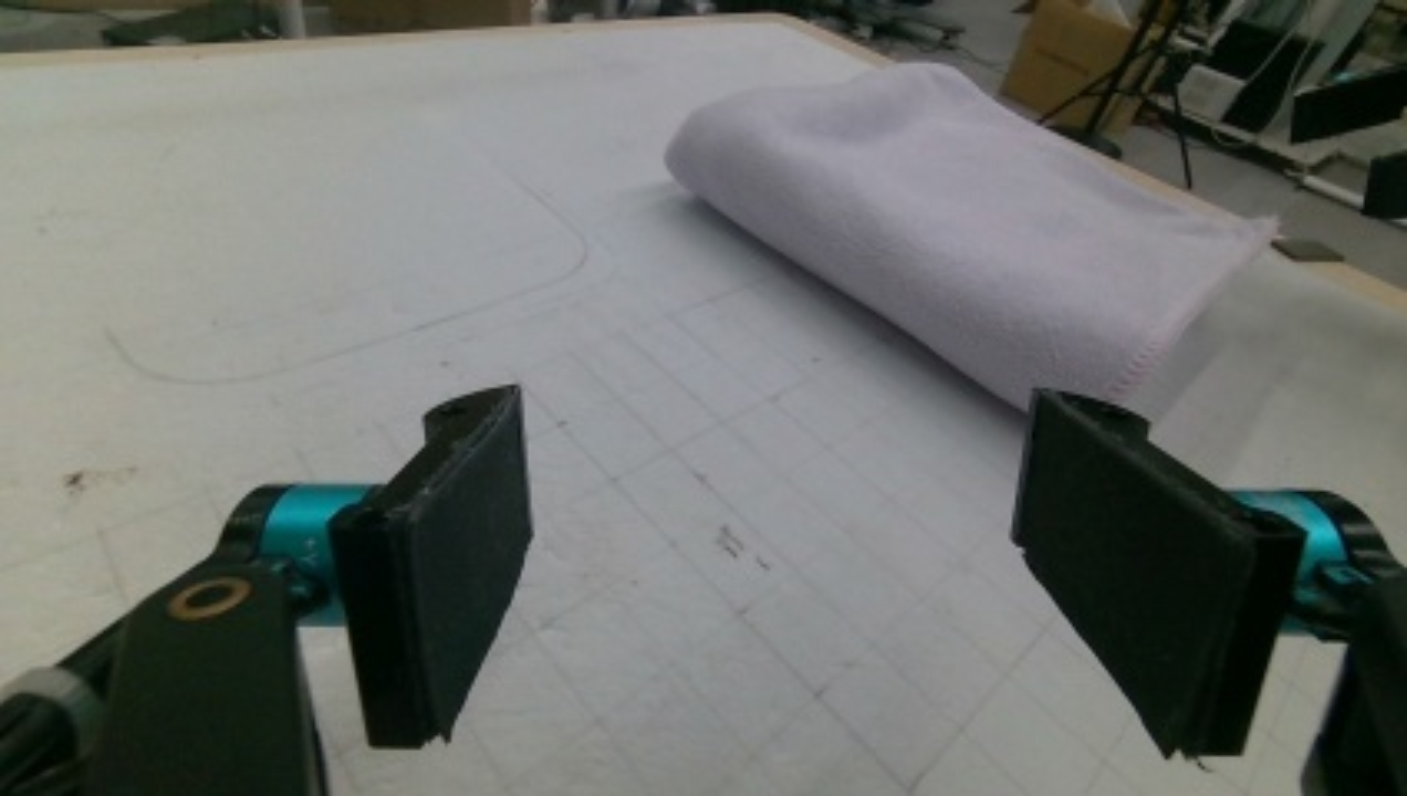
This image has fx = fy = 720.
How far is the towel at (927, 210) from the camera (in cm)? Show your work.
Real size ≈ 18.0 cm
Edges: (705, 106), (1183, 330)
Size in pixels = √((1183 − 705)² + (330 − 106)²) = 528 px
Depth = focal length × real size / size in pixels = 720 × 18.0 / 528 = 24.5 cm
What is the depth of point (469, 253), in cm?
24.6
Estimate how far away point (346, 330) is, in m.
0.206
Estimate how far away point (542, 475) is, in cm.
17.9
